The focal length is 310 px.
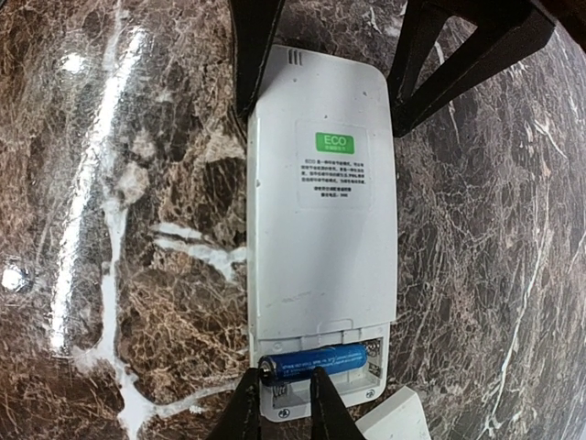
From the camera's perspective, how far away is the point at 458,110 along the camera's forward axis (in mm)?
152

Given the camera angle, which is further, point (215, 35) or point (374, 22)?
point (374, 22)

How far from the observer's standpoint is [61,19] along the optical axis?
90 mm

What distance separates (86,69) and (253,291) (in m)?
0.10

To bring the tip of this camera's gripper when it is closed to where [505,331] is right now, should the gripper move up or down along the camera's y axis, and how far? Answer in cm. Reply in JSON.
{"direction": "down", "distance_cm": 1.9}

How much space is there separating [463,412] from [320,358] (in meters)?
0.13

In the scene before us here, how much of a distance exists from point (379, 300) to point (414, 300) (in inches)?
1.48

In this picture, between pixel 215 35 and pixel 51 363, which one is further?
pixel 215 35

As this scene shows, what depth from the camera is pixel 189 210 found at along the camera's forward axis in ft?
0.34

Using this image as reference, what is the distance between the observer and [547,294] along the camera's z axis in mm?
181

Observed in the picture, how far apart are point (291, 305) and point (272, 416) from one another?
42 millimetres

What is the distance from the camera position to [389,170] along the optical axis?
111 millimetres

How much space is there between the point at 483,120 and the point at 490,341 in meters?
0.14

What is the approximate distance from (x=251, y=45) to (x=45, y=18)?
10.1 cm

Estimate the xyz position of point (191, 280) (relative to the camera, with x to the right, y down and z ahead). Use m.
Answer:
(-0.032, 0.020, 0.104)

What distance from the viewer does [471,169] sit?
0.15 m

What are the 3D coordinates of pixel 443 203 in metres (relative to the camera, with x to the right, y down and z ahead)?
(0.079, -0.009, 0.143)

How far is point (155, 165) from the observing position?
102 mm

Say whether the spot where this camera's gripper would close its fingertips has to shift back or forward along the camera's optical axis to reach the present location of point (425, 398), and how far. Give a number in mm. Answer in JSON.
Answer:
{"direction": "forward", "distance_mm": 41}

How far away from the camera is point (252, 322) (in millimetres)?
100

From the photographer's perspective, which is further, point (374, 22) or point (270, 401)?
point (374, 22)

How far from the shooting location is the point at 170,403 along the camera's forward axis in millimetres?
98

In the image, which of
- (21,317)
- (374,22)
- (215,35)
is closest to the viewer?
(21,317)

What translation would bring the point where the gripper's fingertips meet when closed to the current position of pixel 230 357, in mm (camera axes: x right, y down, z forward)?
(-20, -2, 13)

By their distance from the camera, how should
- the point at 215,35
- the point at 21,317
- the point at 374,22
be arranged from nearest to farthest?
the point at 21,317
the point at 215,35
the point at 374,22

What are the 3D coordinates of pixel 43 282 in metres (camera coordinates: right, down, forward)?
(-0.085, 0.022, 0.086)

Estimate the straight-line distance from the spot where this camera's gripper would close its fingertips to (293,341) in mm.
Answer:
13
